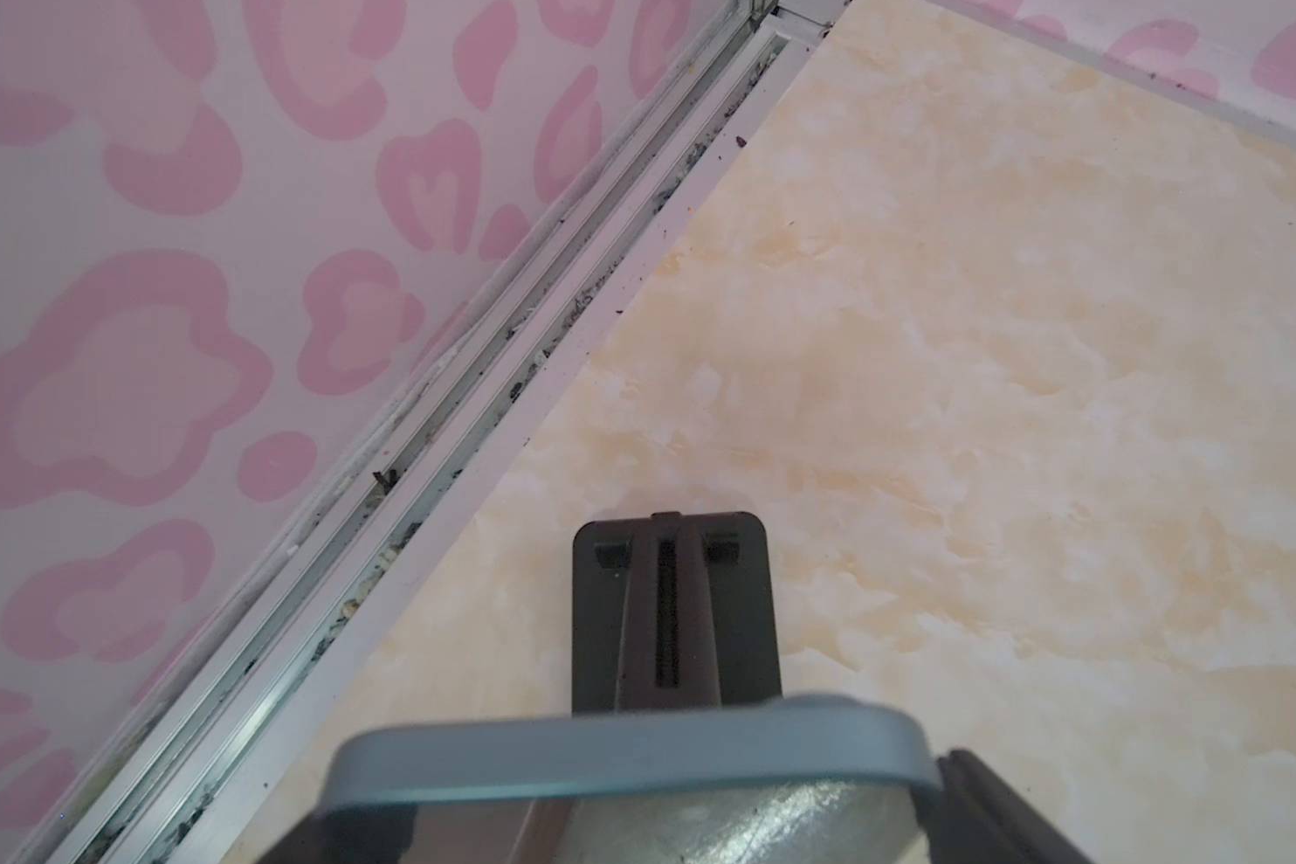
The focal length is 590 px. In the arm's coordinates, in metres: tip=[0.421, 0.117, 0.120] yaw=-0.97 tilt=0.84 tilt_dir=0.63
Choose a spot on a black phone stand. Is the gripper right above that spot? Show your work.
Black phone stand: pixel (672, 613)
Spot straight below the gripper: (675, 741)
Error right in the picture ~ 0.001 m
Error up in the picture ~ 0.033 m
Picture right, in the arm's axes = (cos(yaw), sin(yaw)) = (cos(-0.97), sin(-0.97)) = (0.565, -0.825)
Picture up, in the arm's axes = (-sin(yaw), cos(yaw)) = (0.825, 0.565)
Move = error right * picture right + error up * picture up = 0.001 * (0.565, -0.825) + 0.033 * (0.825, 0.565) = (0.028, 0.018) m
New position = tip + move = (0.421, 0.117) + (0.028, 0.018) = (0.449, 0.135) m
Distance to move = sqrt(0.028**2 + 0.018**2) = 0.033 m
Lined up (within 0.02 m)? 0.033 >= 0.02, so no
